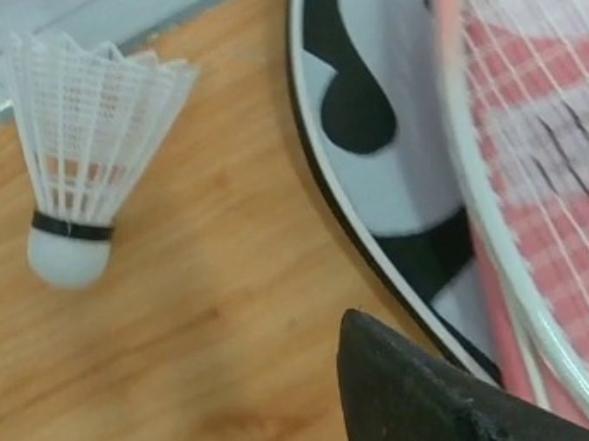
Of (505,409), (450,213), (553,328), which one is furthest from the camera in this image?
(450,213)

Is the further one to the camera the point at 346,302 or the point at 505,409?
the point at 346,302

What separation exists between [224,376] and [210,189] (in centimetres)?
6.2

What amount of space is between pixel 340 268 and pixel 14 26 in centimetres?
14.8

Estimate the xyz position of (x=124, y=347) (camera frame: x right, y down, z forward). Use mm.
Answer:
(-56, 42, 239)

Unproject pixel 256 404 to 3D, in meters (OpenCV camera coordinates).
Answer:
(-0.013, 0.058, 0.236)

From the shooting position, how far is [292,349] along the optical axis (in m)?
0.239

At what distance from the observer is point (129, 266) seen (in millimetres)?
244

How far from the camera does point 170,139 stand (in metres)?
0.252

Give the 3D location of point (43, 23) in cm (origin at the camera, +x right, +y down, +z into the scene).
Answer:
(-9.6, -7.6, 27.3)

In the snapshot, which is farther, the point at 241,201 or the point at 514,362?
the point at 241,201

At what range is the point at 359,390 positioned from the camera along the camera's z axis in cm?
13.6

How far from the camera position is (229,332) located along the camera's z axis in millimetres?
240

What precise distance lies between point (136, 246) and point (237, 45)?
7.7cm

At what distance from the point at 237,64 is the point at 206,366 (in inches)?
4.04

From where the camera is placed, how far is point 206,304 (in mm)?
241

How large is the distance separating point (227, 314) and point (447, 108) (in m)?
0.092

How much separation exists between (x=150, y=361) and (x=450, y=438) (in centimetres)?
15.6

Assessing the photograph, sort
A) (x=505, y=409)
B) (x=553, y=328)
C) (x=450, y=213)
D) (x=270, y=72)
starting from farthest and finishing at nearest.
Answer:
1. (x=270, y=72)
2. (x=450, y=213)
3. (x=553, y=328)
4. (x=505, y=409)

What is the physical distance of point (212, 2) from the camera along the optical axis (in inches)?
10.84

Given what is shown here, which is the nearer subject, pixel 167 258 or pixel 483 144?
pixel 483 144

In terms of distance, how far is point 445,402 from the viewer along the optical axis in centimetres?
10.3

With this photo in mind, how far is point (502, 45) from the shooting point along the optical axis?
0.212 m
